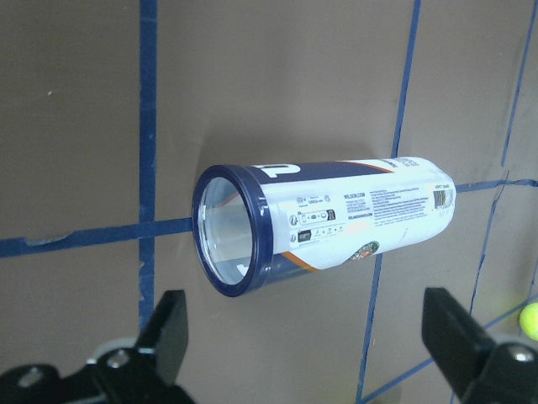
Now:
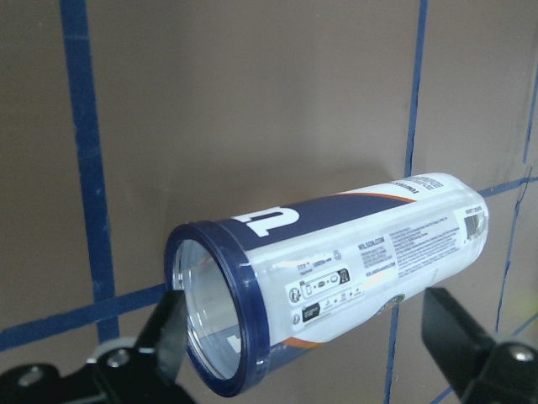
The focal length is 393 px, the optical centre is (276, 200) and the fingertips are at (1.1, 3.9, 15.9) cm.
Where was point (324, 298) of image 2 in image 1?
[315, 228]
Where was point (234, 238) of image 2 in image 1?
[253, 175]
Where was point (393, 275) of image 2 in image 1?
[370, 223]
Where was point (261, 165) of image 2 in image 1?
[273, 133]
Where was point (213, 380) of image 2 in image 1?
[222, 285]
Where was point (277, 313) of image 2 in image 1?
[280, 230]
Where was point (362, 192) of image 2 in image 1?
[352, 162]
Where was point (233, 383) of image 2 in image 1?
[239, 286]
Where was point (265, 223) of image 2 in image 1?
[275, 170]
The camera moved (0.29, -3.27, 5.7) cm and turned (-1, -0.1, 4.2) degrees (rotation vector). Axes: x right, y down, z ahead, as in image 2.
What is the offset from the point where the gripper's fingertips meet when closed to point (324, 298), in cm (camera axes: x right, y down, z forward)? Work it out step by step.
Same point in image 1: (315, 228)
Lens distortion: small
Without the rotation = (315, 228) rotated by (1, 0.1, -4.2) degrees = (317, 218)
Disparity in y = 218 - 298 = -80 px
Pixels from centre = 218 - 200 = 18 px
Depth = (focal length × move down - pixels from centre × move ahead) / disparity = (393 × (-3.27) - 18 × 5.7) / (-80) = (-1285.11 - 102.6) / (-80) = -1387.71 / (-80) = 17.3 cm
Right of the camera = (x - centre x) × depth / focal length = (324 - 276) × 17.3 / 393 = 2.1 cm
Down from the camera = (y - centre y) × depth / focal length = (298 - 200) × 17.3 / 393 = 4.3 cm
From the fingertips = (right, down, depth) - fingertips = (2.1, 4.3, 17.3) - (1.1, 3.9, 15.9) = (1.0, 0.4, 1.4) cm
If I closed now, would that point be between the fingertips? maybe
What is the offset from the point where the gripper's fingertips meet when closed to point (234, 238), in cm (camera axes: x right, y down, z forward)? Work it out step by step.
Same point in image 1: (253, 175)
Lens distortion: small
Without the rotation = (253, 175) rotated by (1, 0.1, -4.2) degrees = (252, 170)
Disparity in y = 170 - 238 = -68 px
Pixels from centre = 170 - 200 = -30 px
Depth = (focal length × move down - pixels from centre × move ahead) / disparity = (393 × (-3.27) - (-30) × 5.7) / (-68) = (-1285.11 - (-171)) / (-68) = -1114.11 / (-68) = 16.4 cm
Right of the camera = (x - centre x) × depth / focal length = (234 - 276) × 16.4 / 393 = -1.8 cm
Down from the camera = (y - centre y) × depth / focal length = (238 - 200) × 16.4 / 393 = 1.6 cm
From the fingertips = (right, down, depth) - fingertips = (-1.8, 1.6, 16.4) - (1.1, 3.9, 15.9) = (-2.9, -2.3, 0.5) cm
If I closed now, would that point be between the fingertips? no
